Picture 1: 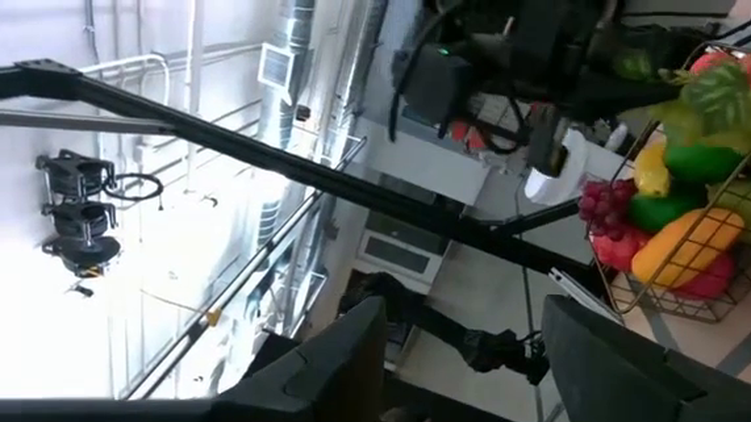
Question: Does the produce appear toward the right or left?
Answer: right

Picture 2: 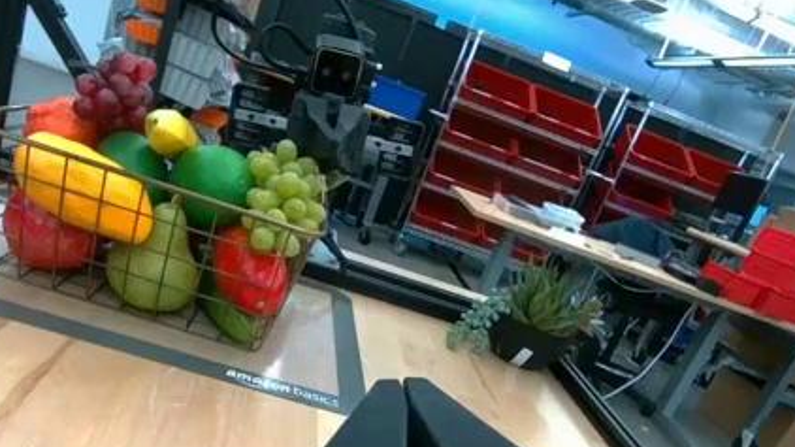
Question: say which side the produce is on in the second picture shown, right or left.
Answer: left

